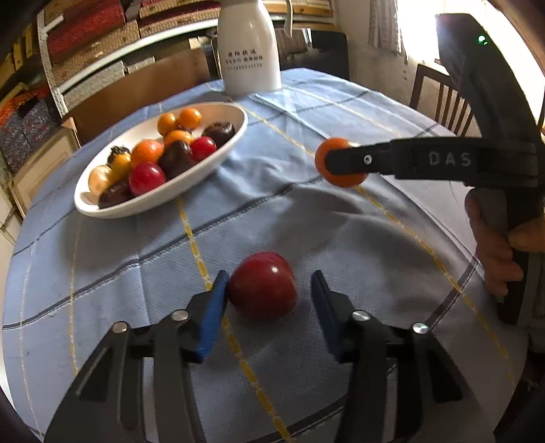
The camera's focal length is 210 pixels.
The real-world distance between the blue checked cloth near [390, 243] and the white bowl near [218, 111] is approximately 29.4 cm.
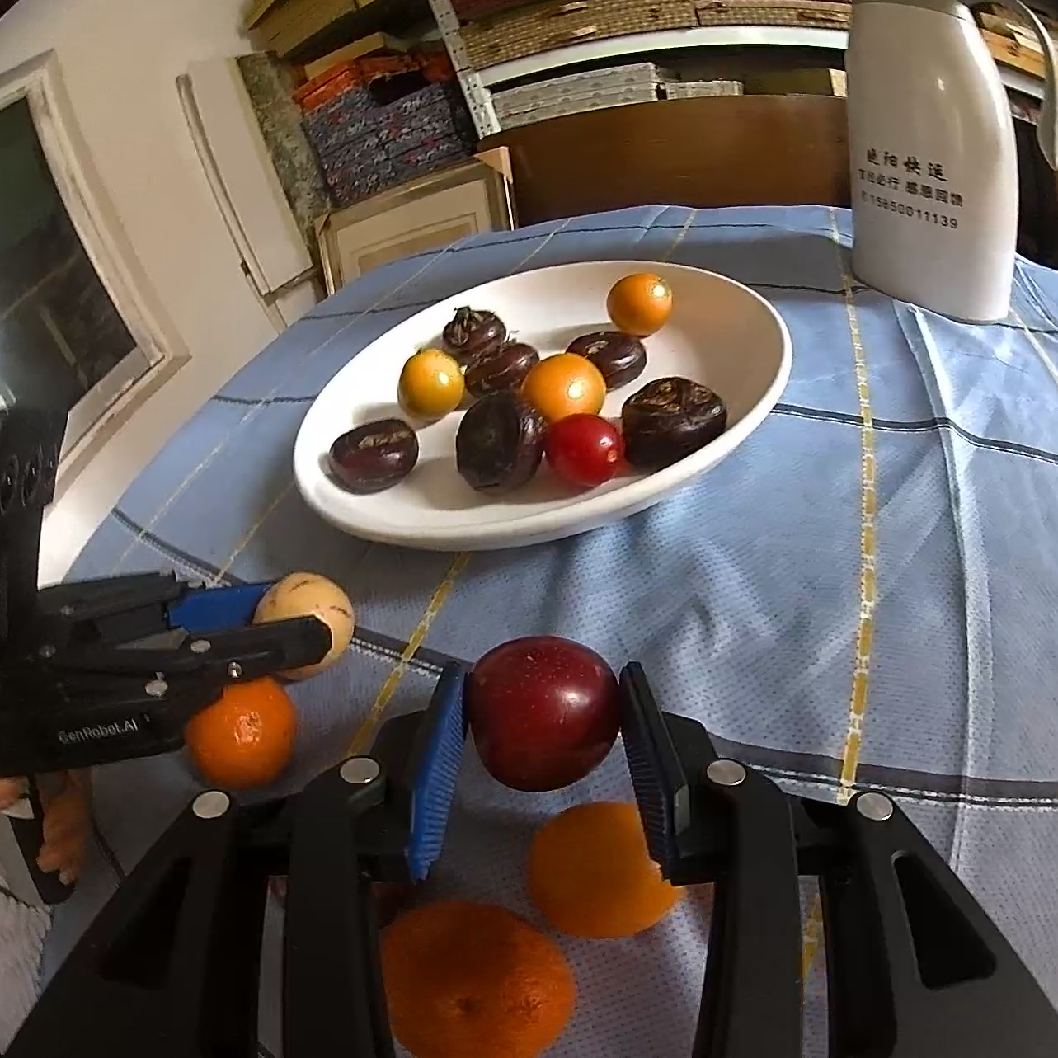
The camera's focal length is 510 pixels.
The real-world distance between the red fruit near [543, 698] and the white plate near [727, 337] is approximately 21.8 cm.
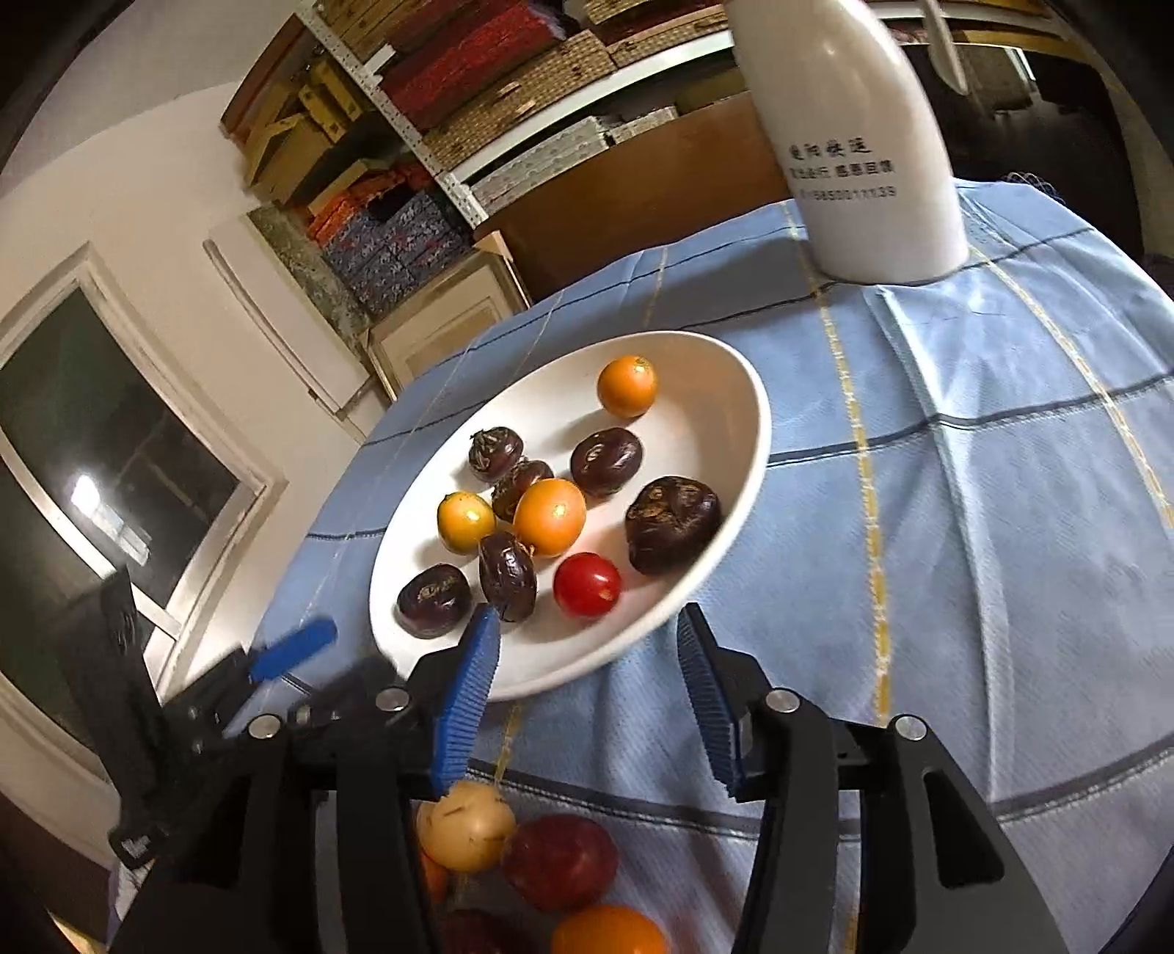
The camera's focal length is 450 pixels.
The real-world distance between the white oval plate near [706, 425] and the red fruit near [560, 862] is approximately 21.2 cm.
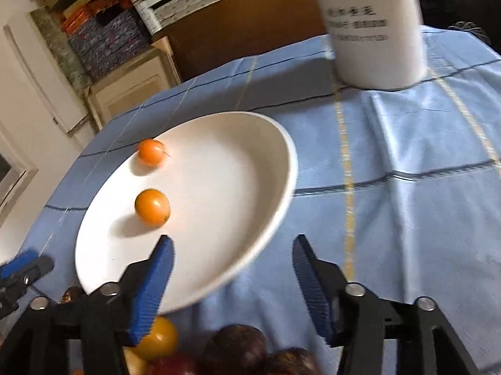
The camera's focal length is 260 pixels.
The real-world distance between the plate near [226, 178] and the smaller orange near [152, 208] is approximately 8.2 cm.
